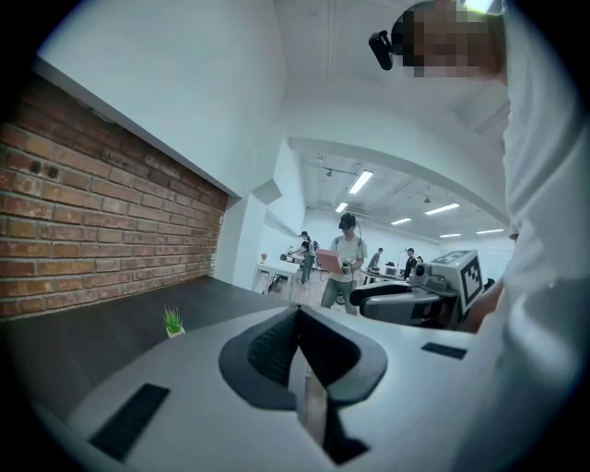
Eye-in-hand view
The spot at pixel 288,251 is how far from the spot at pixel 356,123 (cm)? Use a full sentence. The vector from the spot at pixel 356,123 to the spot at pixel 288,251 has a length of 350.7 cm.
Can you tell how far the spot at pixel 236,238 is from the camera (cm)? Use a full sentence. Looking through the camera, the spot at pixel 236,238 is about 101.2 cm away.
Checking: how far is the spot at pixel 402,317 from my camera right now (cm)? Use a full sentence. Measured from the camera, the spot at pixel 402,317 is 12.1 cm away.
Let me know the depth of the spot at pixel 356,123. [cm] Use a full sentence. From the viewpoint of this photo, the spot at pixel 356,123 is 107.3 cm away.
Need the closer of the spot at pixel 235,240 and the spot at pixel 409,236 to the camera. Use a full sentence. For the spot at pixel 235,240 versus the spot at pixel 409,236, closer to the camera is the spot at pixel 235,240.
